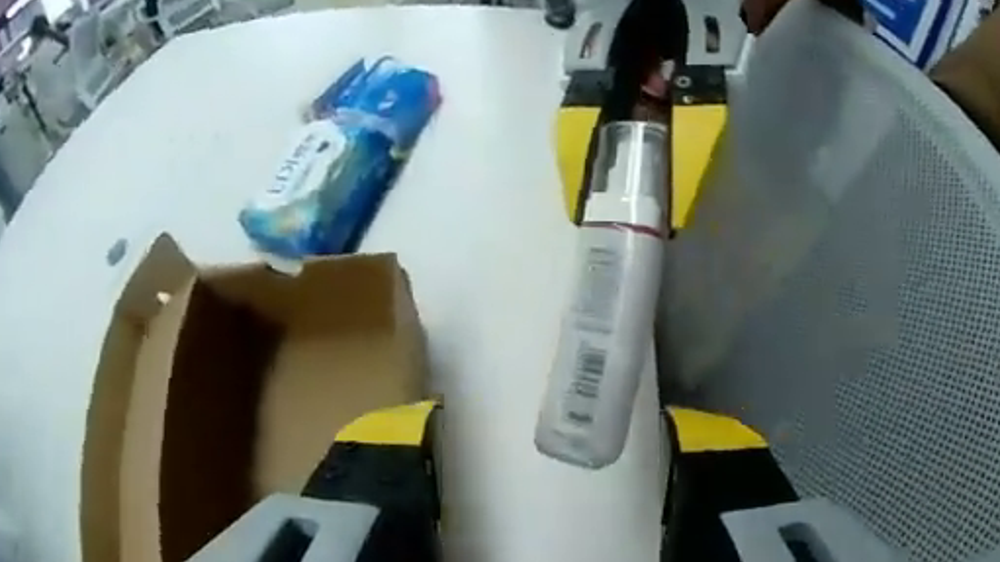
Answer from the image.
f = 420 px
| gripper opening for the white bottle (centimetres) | 2.7 |
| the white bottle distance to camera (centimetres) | 12.6 |
